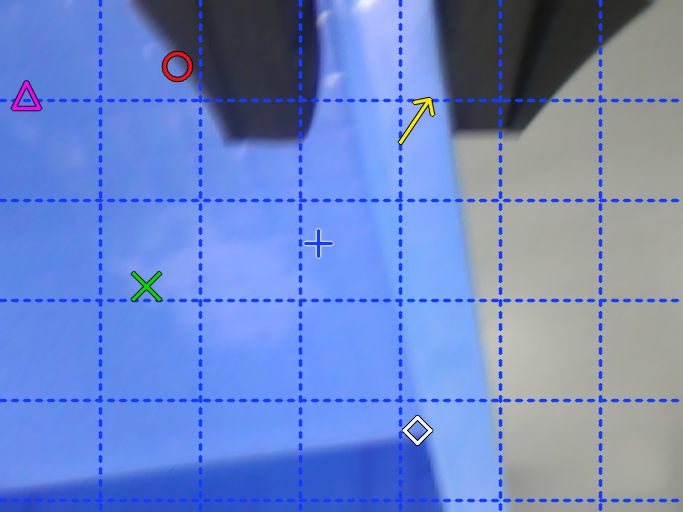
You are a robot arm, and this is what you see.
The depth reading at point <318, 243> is 13.4 inches.
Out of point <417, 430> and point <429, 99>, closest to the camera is point <429, 99>.
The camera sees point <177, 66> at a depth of 12.6 inches.
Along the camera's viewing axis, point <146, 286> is 13.1 inches out.
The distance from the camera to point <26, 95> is 11.5 inches.
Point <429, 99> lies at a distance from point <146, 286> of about 10.0 inches.
